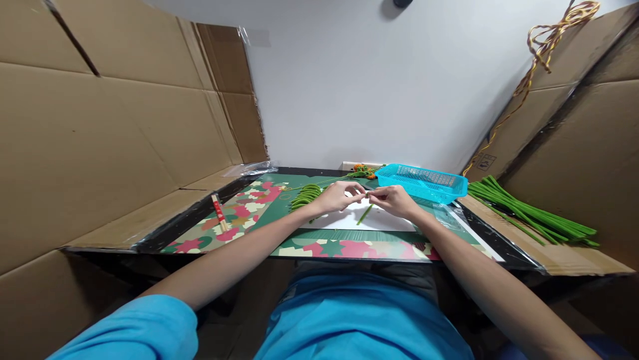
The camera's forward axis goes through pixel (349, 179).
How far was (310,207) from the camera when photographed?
0.322 meters

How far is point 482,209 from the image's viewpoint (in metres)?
0.473

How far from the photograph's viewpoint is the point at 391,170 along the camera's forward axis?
2.277 ft

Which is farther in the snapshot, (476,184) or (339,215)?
(476,184)

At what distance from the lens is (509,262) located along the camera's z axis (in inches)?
12.29

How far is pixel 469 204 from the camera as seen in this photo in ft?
1.633

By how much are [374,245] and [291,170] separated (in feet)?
1.746

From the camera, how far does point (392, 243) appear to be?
1.077ft

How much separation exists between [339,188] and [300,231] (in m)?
0.147

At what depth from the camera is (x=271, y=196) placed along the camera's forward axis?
46.5 centimetres

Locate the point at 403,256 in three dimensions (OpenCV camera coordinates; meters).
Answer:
(0.102, 0.193, 0.301)

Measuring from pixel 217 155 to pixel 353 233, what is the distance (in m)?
0.628

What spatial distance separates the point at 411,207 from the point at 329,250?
0.201m

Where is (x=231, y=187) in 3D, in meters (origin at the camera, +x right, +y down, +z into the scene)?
(-0.371, 0.037, 0.502)

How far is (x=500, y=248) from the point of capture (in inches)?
13.52

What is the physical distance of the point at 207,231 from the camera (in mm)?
328

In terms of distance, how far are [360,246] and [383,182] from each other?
12.70 inches

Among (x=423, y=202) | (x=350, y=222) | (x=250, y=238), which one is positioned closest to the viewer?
(x=250, y=238)

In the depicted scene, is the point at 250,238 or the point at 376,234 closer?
the point at 250,238

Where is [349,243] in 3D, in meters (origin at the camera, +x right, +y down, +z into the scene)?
(0.000, 0.173, 0.322)

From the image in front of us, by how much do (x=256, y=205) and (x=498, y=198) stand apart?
72.5 cm

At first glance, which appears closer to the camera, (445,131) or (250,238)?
(250,238)

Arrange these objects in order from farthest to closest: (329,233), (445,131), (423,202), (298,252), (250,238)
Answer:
(445,131), (423,202), (329,233), (298,252), (250,238)
